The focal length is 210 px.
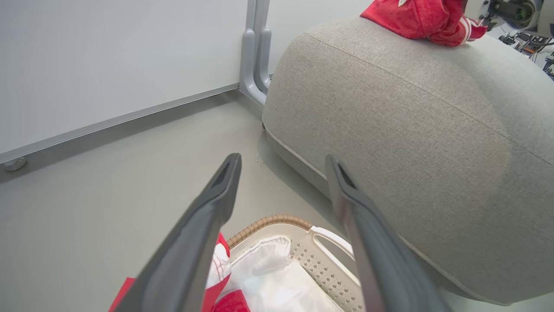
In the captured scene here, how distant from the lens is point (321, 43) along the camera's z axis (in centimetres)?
36.8

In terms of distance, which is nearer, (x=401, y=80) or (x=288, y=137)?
(x=401, y=80)

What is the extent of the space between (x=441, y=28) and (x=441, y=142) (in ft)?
0.642

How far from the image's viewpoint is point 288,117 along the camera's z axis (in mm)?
441

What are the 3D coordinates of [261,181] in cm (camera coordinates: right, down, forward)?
(-4.0, 3.9, 52.0)

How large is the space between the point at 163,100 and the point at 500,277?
73.7 cm

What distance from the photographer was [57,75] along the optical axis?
349 millimetres

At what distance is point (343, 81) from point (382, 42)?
9.3 centimetres

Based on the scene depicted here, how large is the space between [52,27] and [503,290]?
0.799 metres

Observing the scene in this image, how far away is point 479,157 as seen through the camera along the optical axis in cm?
27.0

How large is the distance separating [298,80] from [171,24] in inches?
11.54

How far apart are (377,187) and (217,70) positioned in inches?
19.79

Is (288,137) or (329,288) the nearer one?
(329,288)

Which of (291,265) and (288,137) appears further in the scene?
(288,137)

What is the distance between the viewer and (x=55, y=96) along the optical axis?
366mm

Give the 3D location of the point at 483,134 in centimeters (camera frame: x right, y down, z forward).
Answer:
(27.0, -4.1, 26.8)

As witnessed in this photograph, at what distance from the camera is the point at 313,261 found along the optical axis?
31.7 cm

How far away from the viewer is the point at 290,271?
330 millimetres

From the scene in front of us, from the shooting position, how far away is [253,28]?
21.94 inches

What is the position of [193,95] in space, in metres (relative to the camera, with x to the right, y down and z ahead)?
(-0.236, -0.195, 0.591)

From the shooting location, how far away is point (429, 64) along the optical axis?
1.050ft
